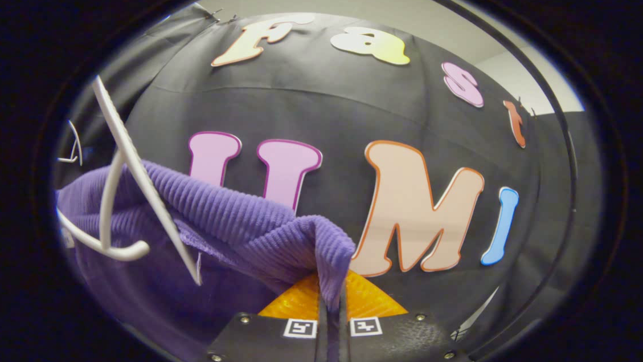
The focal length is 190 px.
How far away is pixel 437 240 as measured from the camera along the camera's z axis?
329 millimetres

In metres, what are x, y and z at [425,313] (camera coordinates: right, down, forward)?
(0.047, 0.068, 0.052)

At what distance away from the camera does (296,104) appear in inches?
13.54

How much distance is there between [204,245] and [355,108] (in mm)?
361

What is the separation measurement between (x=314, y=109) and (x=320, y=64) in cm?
16.5

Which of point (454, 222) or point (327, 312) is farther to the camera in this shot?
point (454, 222)

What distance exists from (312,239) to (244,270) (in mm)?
73

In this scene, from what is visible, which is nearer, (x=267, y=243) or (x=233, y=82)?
(x=267, y=243)

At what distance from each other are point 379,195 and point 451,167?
0.213m

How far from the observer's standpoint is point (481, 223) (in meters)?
0.342

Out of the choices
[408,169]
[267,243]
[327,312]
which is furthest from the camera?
[408,169]

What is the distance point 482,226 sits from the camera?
13.44 inches

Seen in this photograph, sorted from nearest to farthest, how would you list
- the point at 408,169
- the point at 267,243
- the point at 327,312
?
1. the point at 327,312
2. the point at 267,243
3. the point at 408,169

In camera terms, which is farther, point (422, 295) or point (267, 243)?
point (422, 295)

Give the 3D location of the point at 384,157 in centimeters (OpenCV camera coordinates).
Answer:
(11.1, -4.9, 30.6)

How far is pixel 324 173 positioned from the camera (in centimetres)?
32.9

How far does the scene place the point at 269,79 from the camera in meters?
0.352

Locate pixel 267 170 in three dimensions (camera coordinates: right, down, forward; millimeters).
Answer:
(-99, -24, 328)

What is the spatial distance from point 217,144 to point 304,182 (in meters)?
0.204

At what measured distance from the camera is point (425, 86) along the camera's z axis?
376mm

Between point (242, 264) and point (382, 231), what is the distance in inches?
10.36

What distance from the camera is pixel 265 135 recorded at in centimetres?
33.6

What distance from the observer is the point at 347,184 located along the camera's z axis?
32.7 cm
